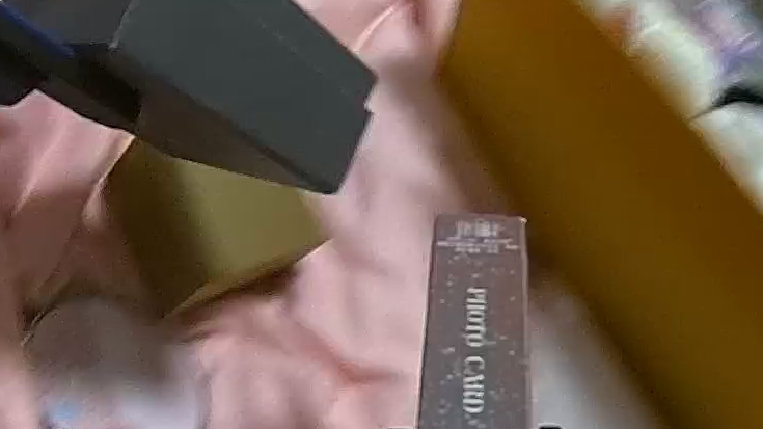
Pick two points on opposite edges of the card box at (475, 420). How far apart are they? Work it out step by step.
True span ~ 1.9 cm
Edges: (416, 418), (531, 422)
Span in the image = sqrt((531 - 416)**2 + (422 - 418)**2) = 115 px
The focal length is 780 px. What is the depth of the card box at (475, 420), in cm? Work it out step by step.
Depth = focal length * true span / span in the image = 780 * 1.9 / 115 = 12.9 cm
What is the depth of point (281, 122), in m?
0.153
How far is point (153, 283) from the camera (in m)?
0.249
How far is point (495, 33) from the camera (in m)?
0.289
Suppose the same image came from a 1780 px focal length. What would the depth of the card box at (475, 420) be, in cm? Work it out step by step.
Depth = focal length * true span / span in the image = 1780 * 1.9 / 115 = 29.4 cm
